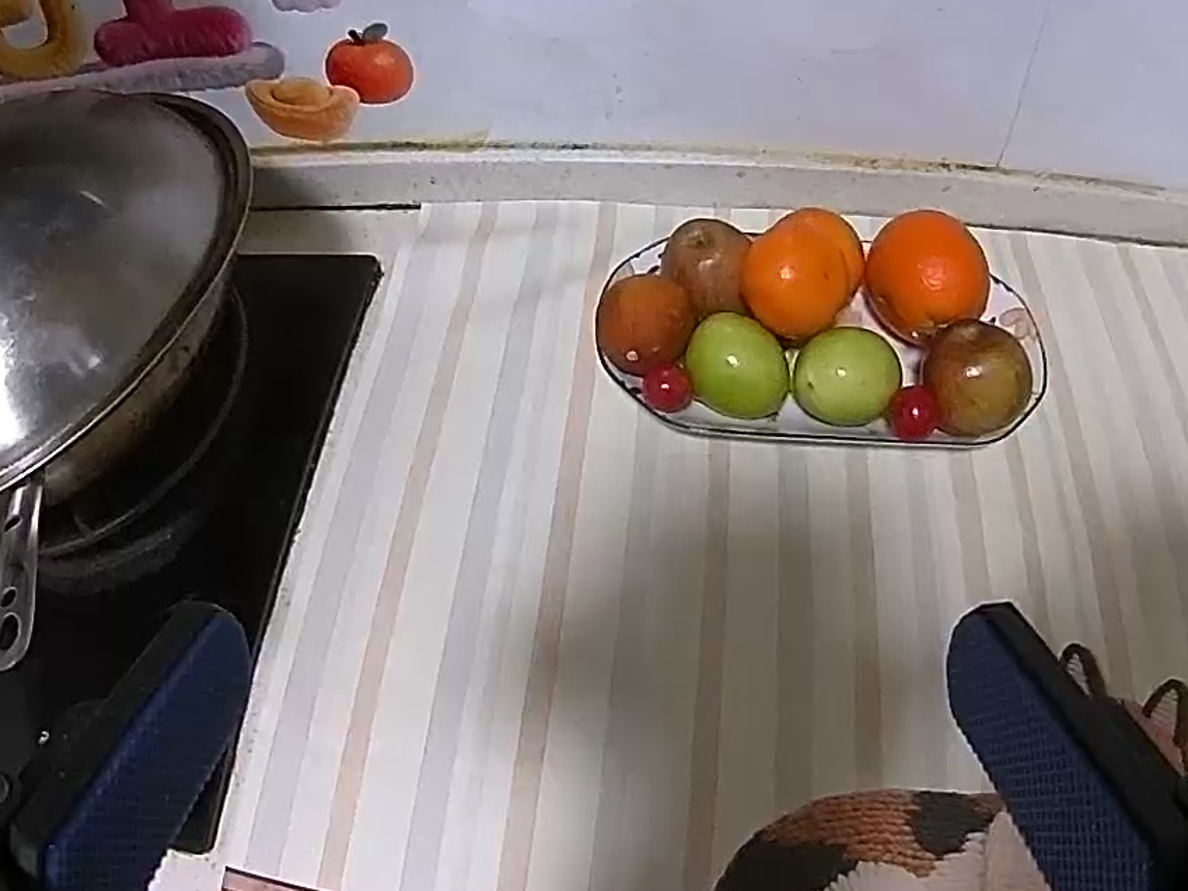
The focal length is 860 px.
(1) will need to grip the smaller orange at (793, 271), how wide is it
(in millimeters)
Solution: 61 mm
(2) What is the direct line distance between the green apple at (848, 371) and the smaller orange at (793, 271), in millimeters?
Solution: 61 mm
